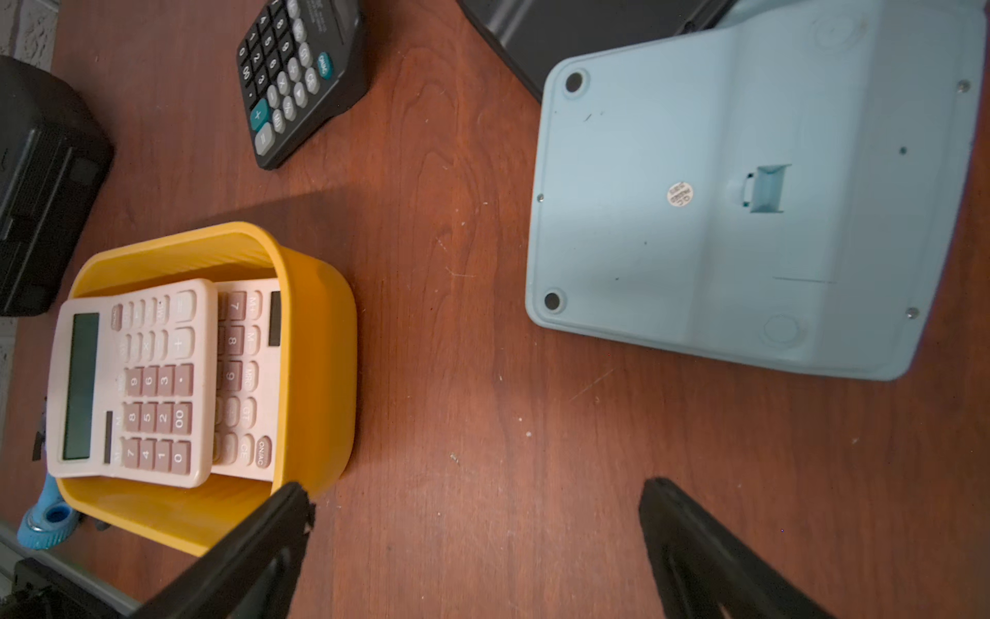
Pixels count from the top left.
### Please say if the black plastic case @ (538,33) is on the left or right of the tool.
Right.

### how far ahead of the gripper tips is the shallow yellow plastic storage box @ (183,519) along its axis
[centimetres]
About 6.4 cm.

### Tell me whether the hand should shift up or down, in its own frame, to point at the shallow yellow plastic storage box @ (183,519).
Down.

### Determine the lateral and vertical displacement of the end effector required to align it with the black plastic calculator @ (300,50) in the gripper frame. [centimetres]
12.6 cm to the left, 12.7 cm up.

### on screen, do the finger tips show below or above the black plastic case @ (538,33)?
Below.

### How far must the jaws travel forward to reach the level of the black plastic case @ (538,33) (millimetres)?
About 144 mm.

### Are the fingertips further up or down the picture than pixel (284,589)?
Up.

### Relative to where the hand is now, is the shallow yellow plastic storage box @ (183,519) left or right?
Left.

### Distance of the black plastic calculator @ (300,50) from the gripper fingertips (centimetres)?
About 28.8 cm.

